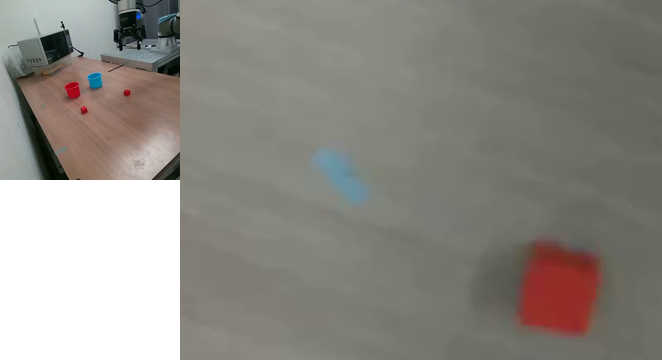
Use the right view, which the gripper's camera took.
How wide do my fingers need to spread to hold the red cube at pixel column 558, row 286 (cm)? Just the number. 2.7
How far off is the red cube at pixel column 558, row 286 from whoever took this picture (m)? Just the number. 0.360
